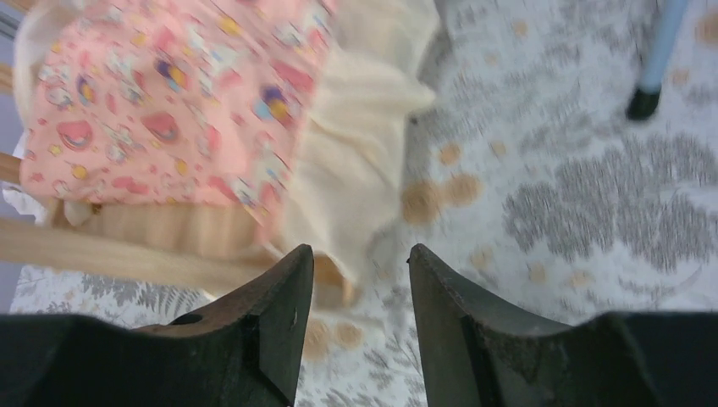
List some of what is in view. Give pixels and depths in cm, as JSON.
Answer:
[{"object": "cushion", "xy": [169, 102], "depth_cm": 30.3}]

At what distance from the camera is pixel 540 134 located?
12.76 inches

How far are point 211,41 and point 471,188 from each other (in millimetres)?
242

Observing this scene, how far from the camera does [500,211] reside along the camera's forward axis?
0.320 m

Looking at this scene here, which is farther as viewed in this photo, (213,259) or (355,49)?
(355,49)

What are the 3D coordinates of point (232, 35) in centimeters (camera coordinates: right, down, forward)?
(-8.8, -11.7, 24.6)

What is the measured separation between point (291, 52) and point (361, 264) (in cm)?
15.1

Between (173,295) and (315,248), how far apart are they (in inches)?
13.21

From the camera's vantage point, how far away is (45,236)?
0.160 metres

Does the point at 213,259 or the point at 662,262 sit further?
the point at 662,262

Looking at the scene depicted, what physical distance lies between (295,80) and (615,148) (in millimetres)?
259

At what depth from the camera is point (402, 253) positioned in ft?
1.141

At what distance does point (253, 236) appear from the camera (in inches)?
11.86

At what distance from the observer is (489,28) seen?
1.235ft

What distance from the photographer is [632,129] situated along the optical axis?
29.4 centimetres

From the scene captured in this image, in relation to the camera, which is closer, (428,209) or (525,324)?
(525,324)

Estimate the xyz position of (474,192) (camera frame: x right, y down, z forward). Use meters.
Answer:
(0.103, -0.014, 0.335)

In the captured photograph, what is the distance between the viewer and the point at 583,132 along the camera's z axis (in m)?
0.309
